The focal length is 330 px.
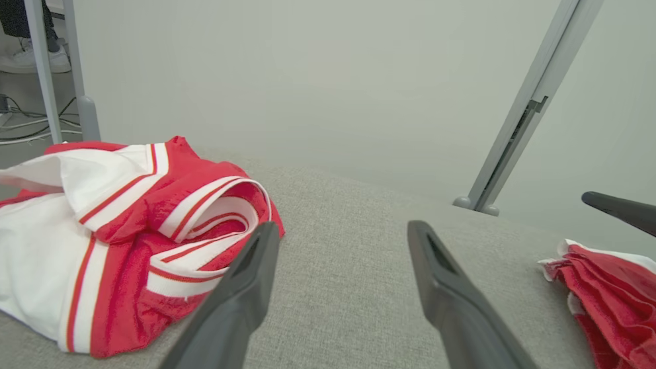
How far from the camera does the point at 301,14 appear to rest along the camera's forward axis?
0.64 meters

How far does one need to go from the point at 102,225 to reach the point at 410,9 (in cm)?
60.0

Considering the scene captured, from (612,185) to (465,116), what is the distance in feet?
1.22

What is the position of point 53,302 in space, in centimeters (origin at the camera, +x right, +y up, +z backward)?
(-14.9, -6.4, -18.1)

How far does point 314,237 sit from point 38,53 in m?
1.03

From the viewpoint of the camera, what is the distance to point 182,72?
73.3 cm

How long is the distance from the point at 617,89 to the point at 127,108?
1061 mm

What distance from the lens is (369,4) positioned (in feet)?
1.99

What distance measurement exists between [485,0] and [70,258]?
686 mm

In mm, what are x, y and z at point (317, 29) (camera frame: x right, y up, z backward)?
(-22, 306, -644)

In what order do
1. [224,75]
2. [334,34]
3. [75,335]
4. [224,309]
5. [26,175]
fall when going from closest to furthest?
1. [224,309]
2. [75,335]
3. [26,175]
4. [334,34]
5. [224,75]

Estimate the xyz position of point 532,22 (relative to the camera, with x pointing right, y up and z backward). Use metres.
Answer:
(0.376, 0.299, -0.571)

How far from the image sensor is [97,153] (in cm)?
26.2

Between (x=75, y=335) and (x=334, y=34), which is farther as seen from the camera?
(x=334, y=34)

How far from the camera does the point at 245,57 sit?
69.5 cm

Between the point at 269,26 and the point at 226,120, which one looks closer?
the point at 269,26

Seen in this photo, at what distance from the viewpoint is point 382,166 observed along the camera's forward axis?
758 mm

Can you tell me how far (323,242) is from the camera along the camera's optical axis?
29.4 centimetres

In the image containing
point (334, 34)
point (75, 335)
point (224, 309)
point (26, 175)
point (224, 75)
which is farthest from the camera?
point (224, 75)

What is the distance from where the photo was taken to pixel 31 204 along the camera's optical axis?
0.22 m

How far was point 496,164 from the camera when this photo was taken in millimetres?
718

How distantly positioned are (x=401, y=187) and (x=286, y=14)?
44.4 centimetres
